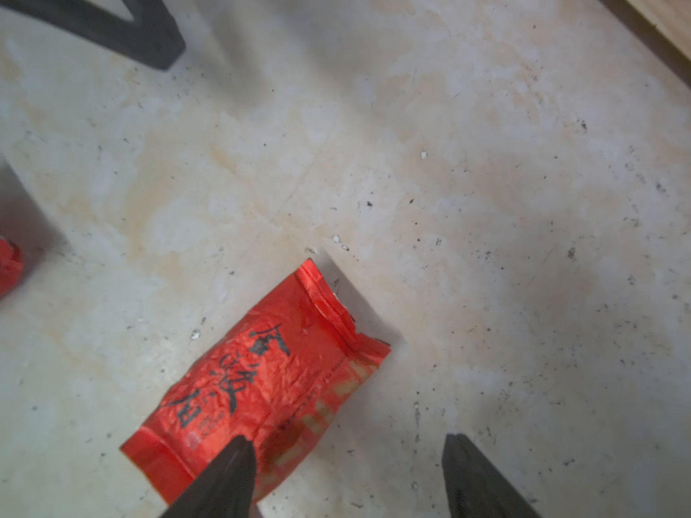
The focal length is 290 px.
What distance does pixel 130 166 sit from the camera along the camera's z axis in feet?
0.49

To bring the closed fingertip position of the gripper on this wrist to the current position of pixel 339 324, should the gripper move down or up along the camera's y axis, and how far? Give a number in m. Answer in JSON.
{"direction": "up", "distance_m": 0.030}

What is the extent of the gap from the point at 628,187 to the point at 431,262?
0.12 m

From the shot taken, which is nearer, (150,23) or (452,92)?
(150,23)

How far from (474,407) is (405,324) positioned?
0.156ft

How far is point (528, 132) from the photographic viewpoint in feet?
0.53

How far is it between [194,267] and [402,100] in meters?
0.14

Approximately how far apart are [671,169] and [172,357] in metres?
0.28

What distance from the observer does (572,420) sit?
0.430ft

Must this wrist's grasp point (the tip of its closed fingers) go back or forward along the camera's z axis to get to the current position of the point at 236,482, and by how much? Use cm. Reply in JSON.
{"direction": "back", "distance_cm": 1.9}

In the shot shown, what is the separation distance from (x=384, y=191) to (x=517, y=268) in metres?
0.08

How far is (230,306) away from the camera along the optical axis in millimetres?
137

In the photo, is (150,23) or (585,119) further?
(585,119)

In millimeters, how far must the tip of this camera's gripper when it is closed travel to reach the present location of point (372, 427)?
40

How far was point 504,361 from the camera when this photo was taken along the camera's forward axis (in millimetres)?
135

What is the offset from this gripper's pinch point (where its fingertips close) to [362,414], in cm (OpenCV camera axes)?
(0.5, 1.0, 3.6)

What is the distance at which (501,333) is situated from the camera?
138 mm

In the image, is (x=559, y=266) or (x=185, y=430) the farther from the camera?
(x=559, y=266)

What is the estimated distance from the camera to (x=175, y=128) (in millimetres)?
154

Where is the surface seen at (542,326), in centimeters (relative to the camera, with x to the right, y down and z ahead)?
(9.7, 3.1, 14.0)

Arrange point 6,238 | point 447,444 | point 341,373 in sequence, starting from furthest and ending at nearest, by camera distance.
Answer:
1. point 6,238
2. point 341,373
3. point 447,444

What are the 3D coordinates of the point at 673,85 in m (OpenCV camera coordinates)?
(0.192, -0.094, 0.171)

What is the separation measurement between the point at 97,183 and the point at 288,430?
143mm

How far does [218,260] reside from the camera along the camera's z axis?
0.462 ft

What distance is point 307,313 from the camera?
0.12 m

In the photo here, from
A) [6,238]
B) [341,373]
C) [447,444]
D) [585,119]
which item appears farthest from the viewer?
[585,119]

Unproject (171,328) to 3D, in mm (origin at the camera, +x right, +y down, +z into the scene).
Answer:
(-80, 30, 134)
